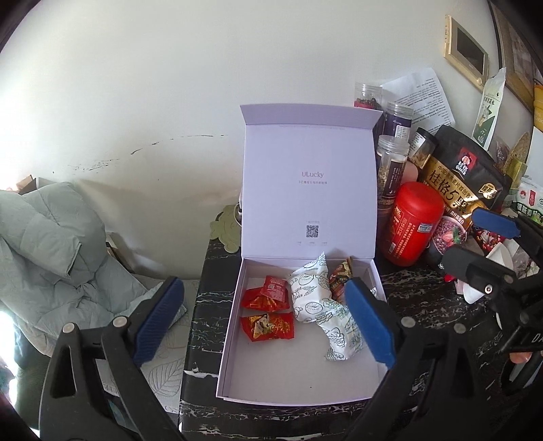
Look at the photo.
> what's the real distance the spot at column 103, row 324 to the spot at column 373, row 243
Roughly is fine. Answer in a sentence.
It's about 28 inches.
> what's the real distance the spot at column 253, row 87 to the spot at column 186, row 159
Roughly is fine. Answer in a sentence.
It's about 9 inches.
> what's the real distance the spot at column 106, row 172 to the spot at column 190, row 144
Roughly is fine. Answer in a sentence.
It's about 12 inches.
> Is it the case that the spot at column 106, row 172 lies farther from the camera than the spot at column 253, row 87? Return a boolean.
True
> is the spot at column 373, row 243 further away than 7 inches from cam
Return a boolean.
True
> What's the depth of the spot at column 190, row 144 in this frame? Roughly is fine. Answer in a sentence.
It's about 17 inches away.
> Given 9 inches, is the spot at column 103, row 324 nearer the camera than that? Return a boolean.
False
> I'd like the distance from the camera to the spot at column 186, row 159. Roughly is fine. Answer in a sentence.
That's 18 inches.
